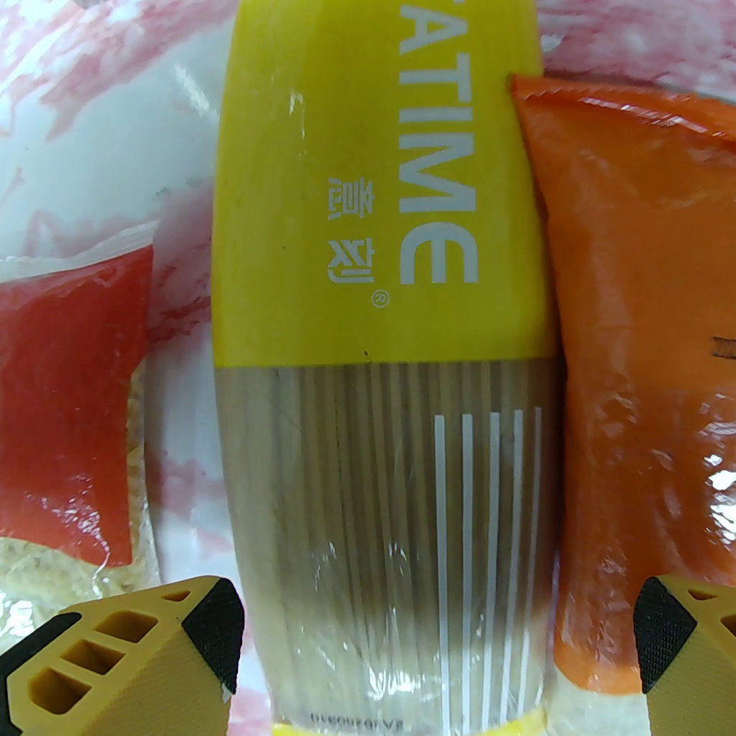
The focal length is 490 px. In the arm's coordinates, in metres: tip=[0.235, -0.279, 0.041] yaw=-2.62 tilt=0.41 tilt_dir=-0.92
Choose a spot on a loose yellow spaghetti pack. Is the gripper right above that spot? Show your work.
Loose yellow spaghetti pack: at (385, 325)
Spot straight below the gripper: (411, 584)
Gap right in the image ≈ -0.005 m
Gap up in the image ≈ 0.054 m
Image right, in the arm's axes = (cos(yaw), sin(yaw)) = (cos(-2.62), sin(-2.62)) = (-0.867, -0.498)
Image up, in the arm's axes = (-sin(yaw), cos(yaw)) = (0.498, -0.867)
Move = gap right × image right + gap up × image up = -0.005 × (-0.867, -0.498) + 0.054 × (0.498, -0.867) = (0.031, -0.044) m
New position = tip + move = (0.235, -0.279) + (0.031, -0.044) = (0.266, -0.323) m
Distance to move = √(0.031² + (-0.044)²) = 0.054 m
Lined up (within 0.02 m)? 0.054 ≥ 0.02, so no
